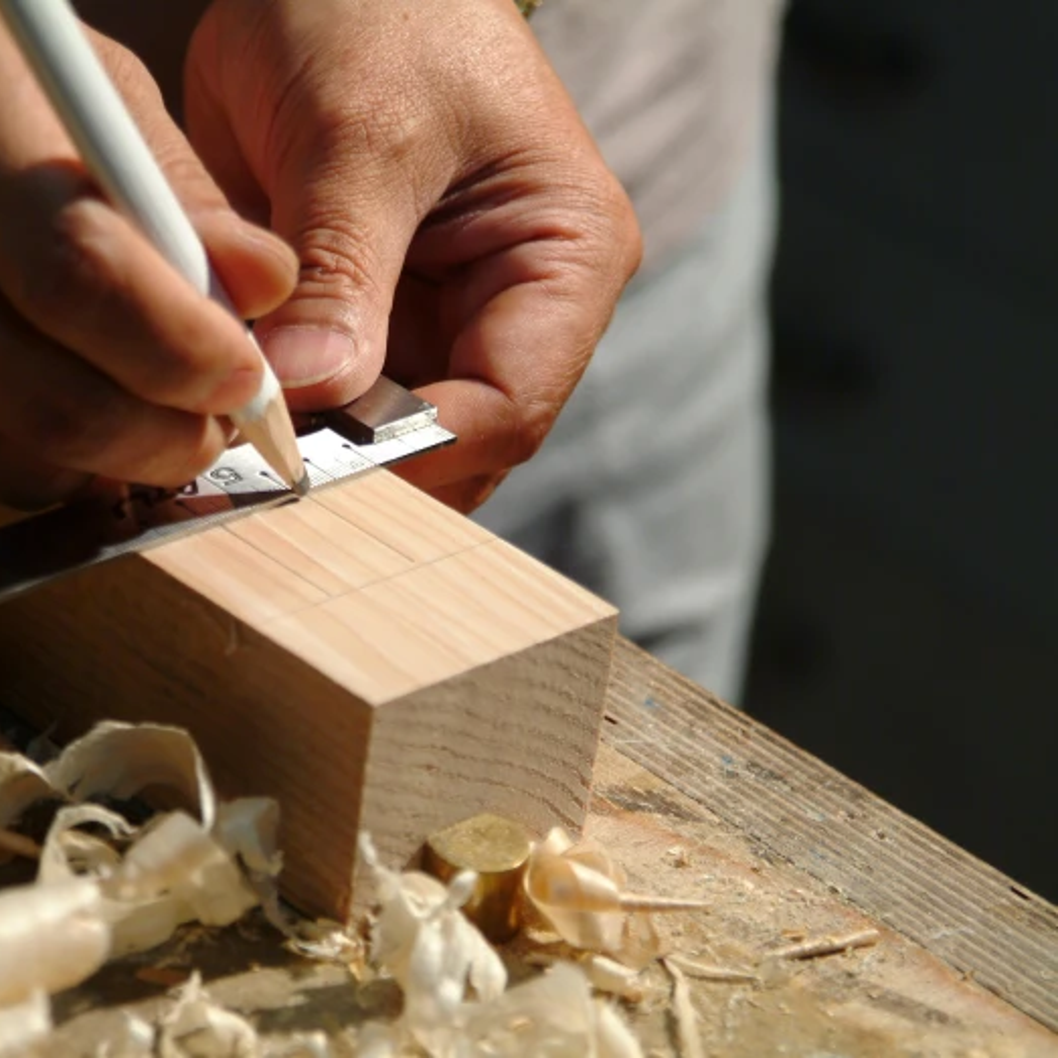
Q1. Which is the more faraway one, the spot at (427,172) or the wooden block located at (332,668)?
A1. The spot at (427,172).

Q2. Depth estimate for the brass object located at (490,870), please.
A2. Estimated at 0.388 m.

Q3. i need the depth for the wood chip located at (828,945)
A3. I'd estimate 0.402 m.

Q4. From the camera, how far is the spot at (51,61)?
A4. 0.365 m or so.

Q5. From the camera, how far is the spot at (456,399)?
A5. 0.499 m.

Q6. Give me the range from the camera to the spot at (312,45).
A6. Maybe 0.530 m.

